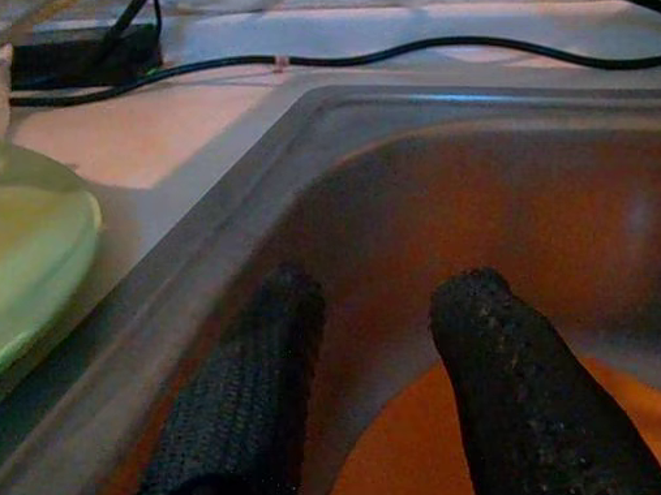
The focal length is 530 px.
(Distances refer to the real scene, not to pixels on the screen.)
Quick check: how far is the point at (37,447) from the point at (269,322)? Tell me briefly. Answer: 78mm or so.
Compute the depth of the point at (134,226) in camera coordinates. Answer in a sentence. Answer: I'd estimate 214mm.
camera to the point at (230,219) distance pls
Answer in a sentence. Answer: It's 209mm away.
